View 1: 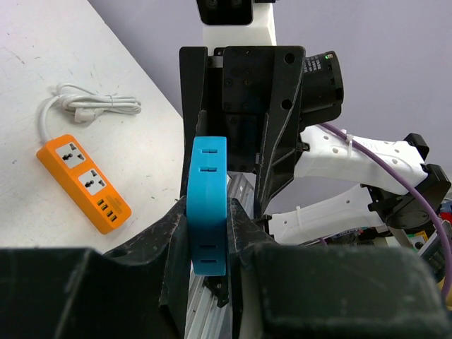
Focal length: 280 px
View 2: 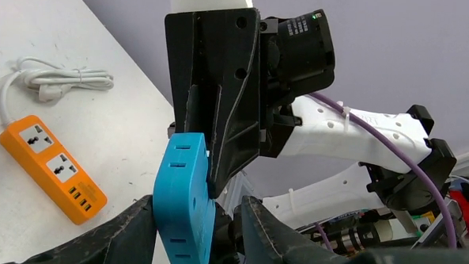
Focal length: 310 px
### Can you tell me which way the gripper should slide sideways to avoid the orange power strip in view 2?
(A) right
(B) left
A

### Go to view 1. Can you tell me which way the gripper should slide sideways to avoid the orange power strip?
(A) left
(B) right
B

